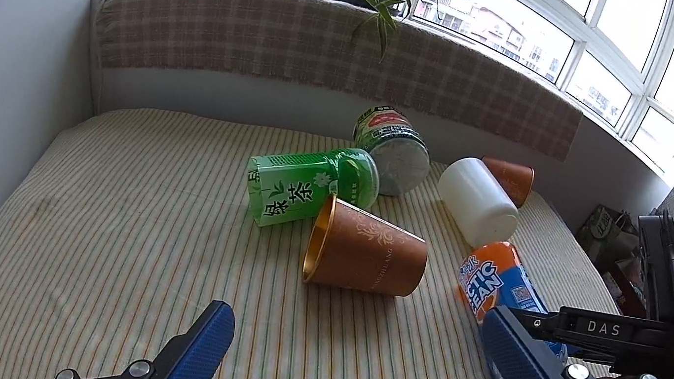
Query: I'd like the distance from the camera to the white cup @ (484,214). Report lengths in millimetres. Roughly is fine. Digits only.
Result: 306
Query: Let's figure out how wide the brown paper cup @ (355,249) is. Report lengths in millimetres. Roughly is fine. Digits only.
Result: 55
Query: What distance separates the brown paper cup @ (355,249) from the white cup @ (484,214)? Report lengths in millimetres. Roughly is fine. Digits only.
Result: 171
Query: Identify whichever of the brown paper cup @ (355,249) and the green bottle lies farther from the camera.
Result: green bottle
